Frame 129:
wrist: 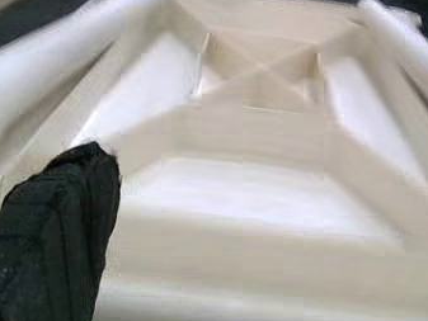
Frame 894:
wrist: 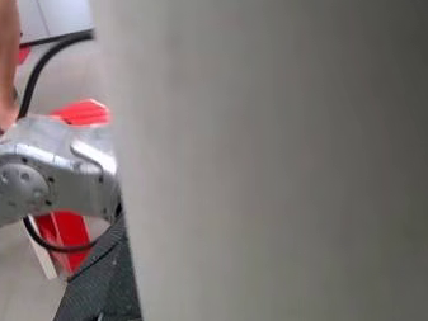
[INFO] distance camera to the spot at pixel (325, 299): 5 centimetres
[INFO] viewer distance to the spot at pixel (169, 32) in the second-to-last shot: 53 centimetres
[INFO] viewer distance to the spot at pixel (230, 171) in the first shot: 33 centimetres
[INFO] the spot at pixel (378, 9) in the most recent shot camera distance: 4 centimetres
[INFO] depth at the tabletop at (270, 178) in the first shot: 33 centimetres
